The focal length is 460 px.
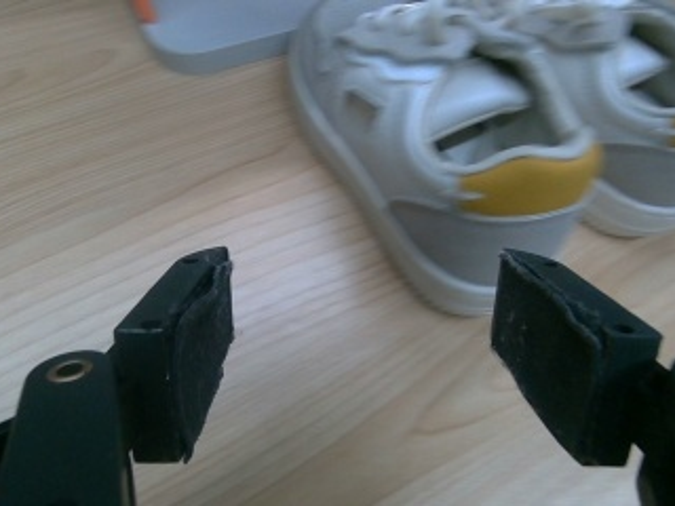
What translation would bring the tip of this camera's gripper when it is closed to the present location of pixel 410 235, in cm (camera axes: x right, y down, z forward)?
(1.9, -1.4, 4.4)

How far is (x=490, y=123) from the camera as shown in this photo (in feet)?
0.56

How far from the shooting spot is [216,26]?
231 mm

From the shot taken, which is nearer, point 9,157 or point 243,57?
point 9,157

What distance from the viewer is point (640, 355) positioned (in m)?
0.07

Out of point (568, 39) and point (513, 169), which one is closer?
point (513, 169)

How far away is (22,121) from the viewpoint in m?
0.20

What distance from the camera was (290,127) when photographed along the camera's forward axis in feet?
0.70

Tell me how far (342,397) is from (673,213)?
0.15 metres

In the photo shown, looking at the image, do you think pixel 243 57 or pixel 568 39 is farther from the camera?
pixel 243 57

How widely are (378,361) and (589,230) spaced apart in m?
0.11

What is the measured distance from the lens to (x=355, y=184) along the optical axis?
0.597 ft

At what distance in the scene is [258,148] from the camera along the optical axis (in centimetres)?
20.4

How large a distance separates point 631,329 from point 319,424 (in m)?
0.10

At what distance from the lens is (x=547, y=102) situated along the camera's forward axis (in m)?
0.15

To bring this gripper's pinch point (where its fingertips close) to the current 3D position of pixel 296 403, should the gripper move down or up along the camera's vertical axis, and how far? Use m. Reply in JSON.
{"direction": "down", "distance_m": 0.042}

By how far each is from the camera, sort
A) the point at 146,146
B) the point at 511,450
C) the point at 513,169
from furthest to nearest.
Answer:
the point at 146,146 > the point at 511,450 > the point at 513,169

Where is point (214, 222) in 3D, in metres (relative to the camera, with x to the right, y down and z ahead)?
(-0.050, -0.012, 0.183)

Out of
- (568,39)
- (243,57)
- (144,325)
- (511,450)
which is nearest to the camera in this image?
(144,325)

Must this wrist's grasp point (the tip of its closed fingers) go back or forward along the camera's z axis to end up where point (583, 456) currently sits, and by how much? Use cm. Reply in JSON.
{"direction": "back", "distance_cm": 4.1}

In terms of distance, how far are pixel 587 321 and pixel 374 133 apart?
0.10 meters

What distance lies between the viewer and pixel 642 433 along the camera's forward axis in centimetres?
7.0

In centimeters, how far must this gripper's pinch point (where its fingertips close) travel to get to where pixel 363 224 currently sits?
7.9

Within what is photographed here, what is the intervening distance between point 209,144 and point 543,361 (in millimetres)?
167

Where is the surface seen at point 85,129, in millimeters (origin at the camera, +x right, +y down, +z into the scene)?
(-112, -55, 198)

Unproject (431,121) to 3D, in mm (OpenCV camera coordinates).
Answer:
(31, -44, 155)

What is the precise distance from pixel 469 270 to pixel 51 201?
162mm
